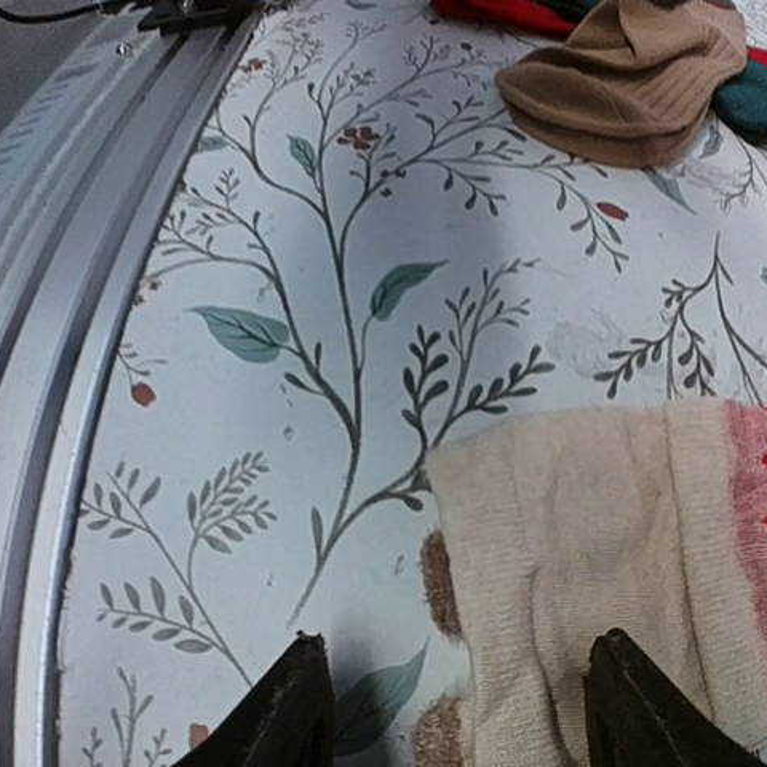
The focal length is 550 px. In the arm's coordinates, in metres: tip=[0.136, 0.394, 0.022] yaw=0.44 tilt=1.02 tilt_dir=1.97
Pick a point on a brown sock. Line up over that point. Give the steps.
Brown sock: at (619, 96)
Spot straight below the gripper: (460, 658)
Gap right in the image ≈ 0.063 m
Gap up in the image ≈ 0.179 m
Image right, in the arm's axes = (cos(yaw), sin(yaw)) = (cos(0.44), sin(0.44)) = (0.905, 0.426)
Image up, in the arm's axes = (-sin(yaw), cos(yaw)) = (-0.426, 0.905)
Move = gap right × image right + gap up × image up = 0.063 × (0.905, 0.426) + 0.179 × (-0.426, 0.905) = (-0.019, 0.189) m
Goal = tip + move = (0.136, 0.394) + (-0.019, 0.189) = (0.117, 0.583) m
Distance to move = √((-0.019)² + 0.189²) = 0.190 m
Already lined up (within 0.02 m)? 0.190 ≥ 0.02, so no
